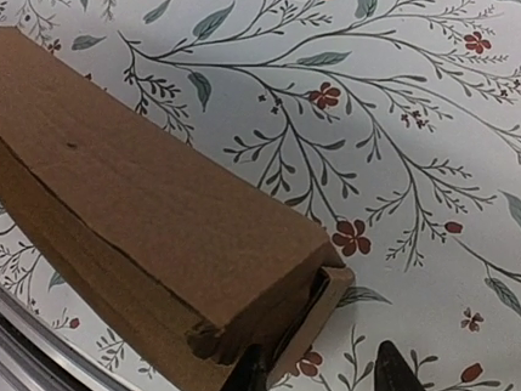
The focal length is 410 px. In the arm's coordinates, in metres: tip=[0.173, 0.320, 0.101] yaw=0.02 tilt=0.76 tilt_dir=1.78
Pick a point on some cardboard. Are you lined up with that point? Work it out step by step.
Cardboard: pixel (203, 270)
Where the gripper would land if it went straight down: (354, 321)
Offset right in the image ≈ -0.019 m
Offset up in the image ≈ 0.022 m
Image right, in the arm's axes = (cos(yaw), sin(yaw)) = (cos(0.02), sin(0.02)) = (1.000, 0.020)
Image up, in the arm's axes = (-sin(yaw), cos(yaw)) = (-0.020, 1.000)
Move = offset right × image right + offset up × image up = -0.019 × (1.000, 0.020) + 0.022 × (-0.020, 1.000) = (-0.019, 0.022) m
New position = tip + move = (0.173, 0.320) + (-0.019, 0.022) = (0.154, 0.342) m
Distance to move = √((-0.019)² + 0.022²) = 0.029 m
Lined up (within 0.02 m)? 0.029 ≥ 0.02, so no
